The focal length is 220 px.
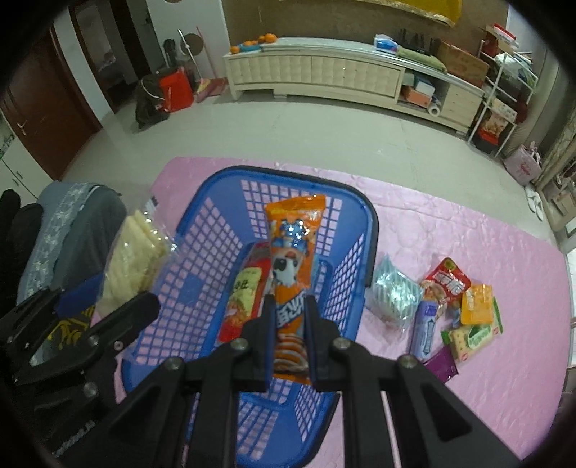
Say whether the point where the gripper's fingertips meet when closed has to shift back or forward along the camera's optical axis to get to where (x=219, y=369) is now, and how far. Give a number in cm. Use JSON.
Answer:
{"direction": "back", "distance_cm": 6.7}

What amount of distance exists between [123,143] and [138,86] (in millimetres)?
487

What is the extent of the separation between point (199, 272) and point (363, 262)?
0.554 ft

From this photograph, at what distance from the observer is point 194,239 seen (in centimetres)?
20.5

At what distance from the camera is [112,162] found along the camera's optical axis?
3.765 feet

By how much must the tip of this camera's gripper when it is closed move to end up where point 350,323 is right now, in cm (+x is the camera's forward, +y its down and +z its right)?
(1.5, 1.9, 4.2)

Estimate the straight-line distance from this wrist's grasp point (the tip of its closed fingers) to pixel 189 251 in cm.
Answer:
12.8

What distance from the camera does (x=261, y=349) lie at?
7.5cm

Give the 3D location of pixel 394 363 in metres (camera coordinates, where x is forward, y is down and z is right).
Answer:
(0.068, 0.045, 0.039)

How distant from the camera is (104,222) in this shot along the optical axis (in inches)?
18.03

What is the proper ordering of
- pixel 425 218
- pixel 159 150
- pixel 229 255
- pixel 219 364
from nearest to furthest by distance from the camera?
pixel 219 364
pixel 229 255
pixel 425 218
pixel 159 150

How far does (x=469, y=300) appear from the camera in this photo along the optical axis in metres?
0.224

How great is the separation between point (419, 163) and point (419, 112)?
0.479 metres

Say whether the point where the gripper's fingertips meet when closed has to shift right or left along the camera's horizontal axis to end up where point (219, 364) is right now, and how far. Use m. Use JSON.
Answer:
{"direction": "left", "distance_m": 0.025}

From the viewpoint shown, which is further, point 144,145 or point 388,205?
point 144,145

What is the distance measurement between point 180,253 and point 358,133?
1.144m

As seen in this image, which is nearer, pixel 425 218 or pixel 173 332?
pixel 173 332

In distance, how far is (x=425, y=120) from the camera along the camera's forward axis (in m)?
1.105

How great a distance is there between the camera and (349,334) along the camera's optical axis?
0.141 metres

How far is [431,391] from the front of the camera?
4.8cm

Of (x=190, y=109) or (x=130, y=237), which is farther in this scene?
(x=190, y=109)

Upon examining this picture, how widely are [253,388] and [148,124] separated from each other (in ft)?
6.243

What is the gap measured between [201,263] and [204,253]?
0.038ft

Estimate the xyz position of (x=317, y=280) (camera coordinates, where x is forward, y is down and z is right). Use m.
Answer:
(0.278, 0.045, 0.036)

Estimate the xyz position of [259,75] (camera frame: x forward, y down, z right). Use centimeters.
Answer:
(108.0, -107.7, -19.1)

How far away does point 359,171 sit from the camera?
3.025ft

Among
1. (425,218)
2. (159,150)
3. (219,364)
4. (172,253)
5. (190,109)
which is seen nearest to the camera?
(219,364)
